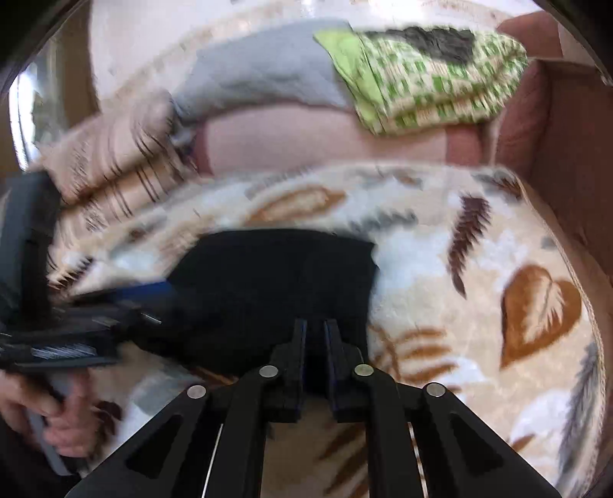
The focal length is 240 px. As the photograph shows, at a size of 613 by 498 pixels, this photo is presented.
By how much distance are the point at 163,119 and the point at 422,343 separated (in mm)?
591

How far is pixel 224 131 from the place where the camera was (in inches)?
21.32

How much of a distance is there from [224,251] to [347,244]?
10.7 centimetres

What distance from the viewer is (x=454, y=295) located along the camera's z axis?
18.9cm

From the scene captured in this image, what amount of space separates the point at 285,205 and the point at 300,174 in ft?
0.473

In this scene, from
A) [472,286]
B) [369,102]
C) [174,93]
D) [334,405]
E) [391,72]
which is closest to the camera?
[334,405]

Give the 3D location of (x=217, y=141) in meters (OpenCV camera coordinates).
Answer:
(-0.264, -0.342, 0.556)

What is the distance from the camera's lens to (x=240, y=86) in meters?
0.444

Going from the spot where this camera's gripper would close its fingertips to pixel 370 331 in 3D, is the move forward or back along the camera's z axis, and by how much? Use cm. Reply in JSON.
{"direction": "forward", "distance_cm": 2.3}

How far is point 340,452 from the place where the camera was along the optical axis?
0.359 ft

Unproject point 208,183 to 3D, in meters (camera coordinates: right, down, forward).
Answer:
(-0.260, -0.202, 0.528)

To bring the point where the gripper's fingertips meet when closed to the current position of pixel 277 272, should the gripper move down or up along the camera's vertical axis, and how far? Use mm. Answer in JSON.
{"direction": "up", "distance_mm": 31}

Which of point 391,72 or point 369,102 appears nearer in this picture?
point 391,72

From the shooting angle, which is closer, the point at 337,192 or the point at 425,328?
the point at 425,328

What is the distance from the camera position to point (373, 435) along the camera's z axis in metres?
0.049

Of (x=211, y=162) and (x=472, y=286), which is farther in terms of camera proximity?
(x=211, y=162)

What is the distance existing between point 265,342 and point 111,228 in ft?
1.702

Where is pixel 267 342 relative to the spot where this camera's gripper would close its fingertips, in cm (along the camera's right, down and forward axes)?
(-2.8, 1.1, 0.8)

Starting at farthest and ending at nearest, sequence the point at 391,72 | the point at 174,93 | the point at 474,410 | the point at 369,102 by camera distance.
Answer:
1. the point at 174,93
2. the point at 369,102
3. the point at 391,72
4. the point at 474,410

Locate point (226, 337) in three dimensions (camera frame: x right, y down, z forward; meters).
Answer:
(-0.057, 0.049, 0.146)

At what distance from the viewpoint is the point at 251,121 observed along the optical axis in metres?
0.511

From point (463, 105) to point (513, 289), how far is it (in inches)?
15.75

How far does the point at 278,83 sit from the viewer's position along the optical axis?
428 mm

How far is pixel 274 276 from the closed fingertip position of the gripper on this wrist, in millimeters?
55

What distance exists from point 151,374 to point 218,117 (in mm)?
644

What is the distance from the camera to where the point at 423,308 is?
0.171 metres

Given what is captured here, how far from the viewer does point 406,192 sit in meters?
0.343
